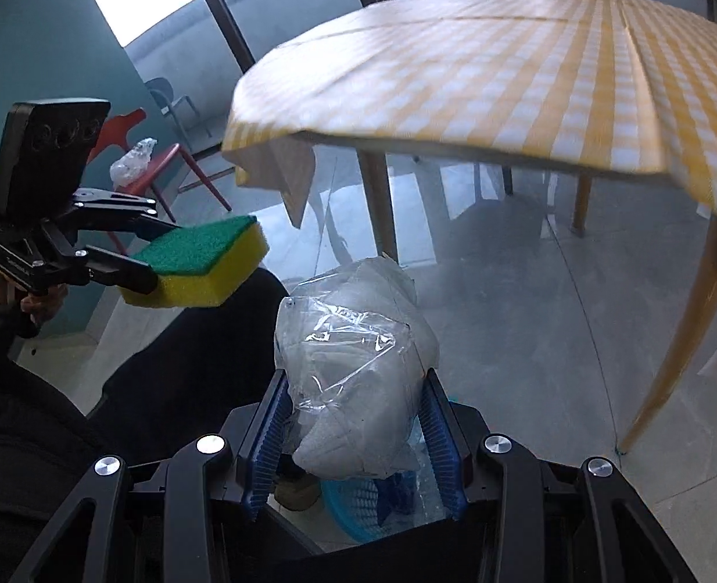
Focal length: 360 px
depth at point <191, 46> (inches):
84.1
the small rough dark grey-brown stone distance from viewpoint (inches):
small rough dark grey-brown stone not visible
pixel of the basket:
<368, 504>
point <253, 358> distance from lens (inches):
16.3
